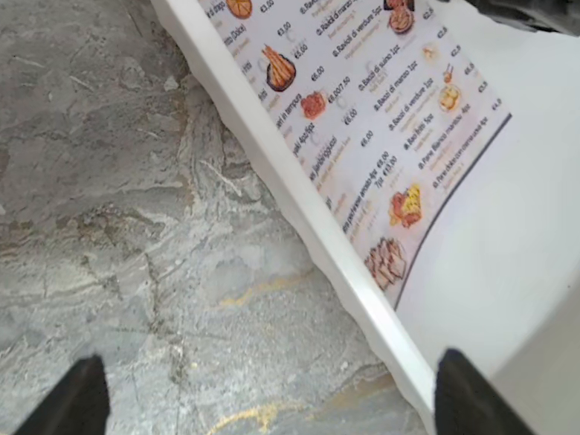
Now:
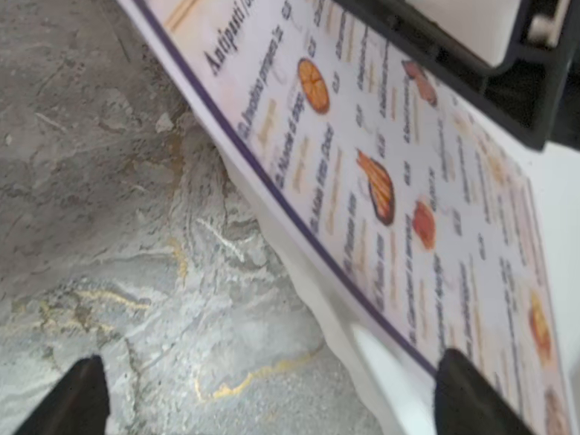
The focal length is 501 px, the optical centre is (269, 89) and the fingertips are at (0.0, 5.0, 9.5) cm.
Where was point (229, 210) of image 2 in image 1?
[227, 154]
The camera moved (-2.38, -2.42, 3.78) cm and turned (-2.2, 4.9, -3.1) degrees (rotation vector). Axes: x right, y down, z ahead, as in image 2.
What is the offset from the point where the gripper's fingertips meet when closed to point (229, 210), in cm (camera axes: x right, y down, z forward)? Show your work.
In image 1: (227, 154)
Lens distortion: small
With the camera's turn undone = (227, 154) rotated by (2.2, -4.9, 3.1) degrees = (181, 132)
Disparity in y = 132 - 210 = -78 px
Pixels from centre = 132 - 89 = 43 px
Depth = (focal length * move down - pixels from centre * move ahead) / disparity = (501 * (-2.42) - 43 * 3.78) / (-78) = (-1212.42 - 162.54) / (-78) = -1374.96 / (-78) = 17.6 cm
Right of the camera ≈ -1.4 cm
Down from the camera ≈ 4.0 cm
Offset = (right, down, depth) - fingertips = (-1.4, 4.0, 17.6) - (0.0, 5.0, 9.5) = (-1.4, -1.0, 8.1) cm
Would closing now pinch that exact spot? no
